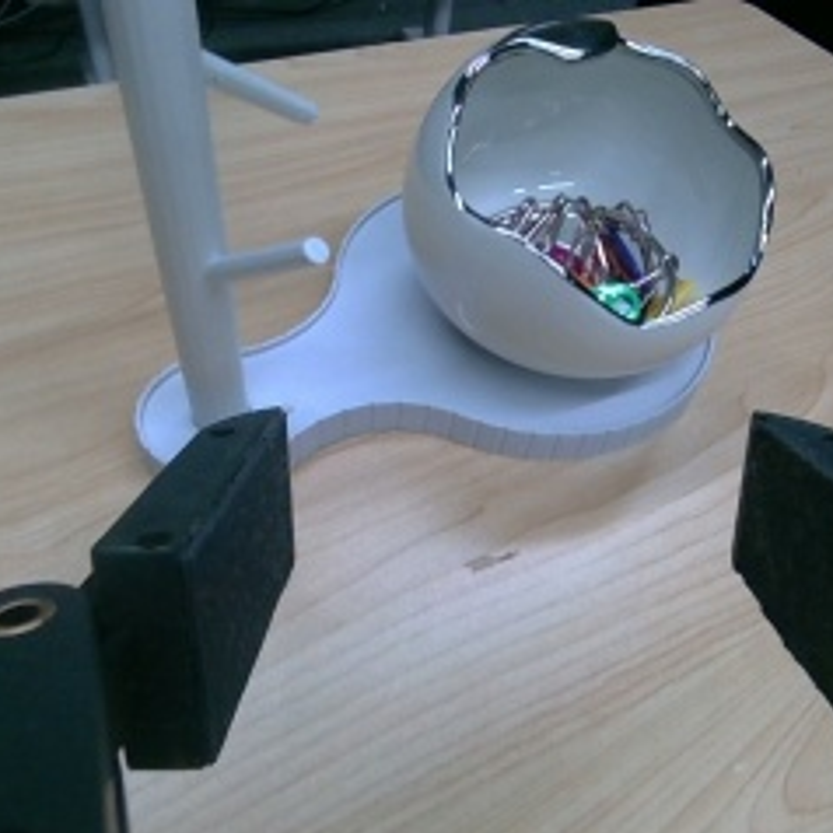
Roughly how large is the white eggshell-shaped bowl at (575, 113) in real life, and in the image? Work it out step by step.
True size ≈ 12.0 cm
Edges: (432, 112), (738, 296)
Size in the image = √((738 - 432)² + (296 - 112)²) = 357 px
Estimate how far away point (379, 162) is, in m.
0.408
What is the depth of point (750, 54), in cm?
55.0
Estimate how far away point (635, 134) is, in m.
0.318
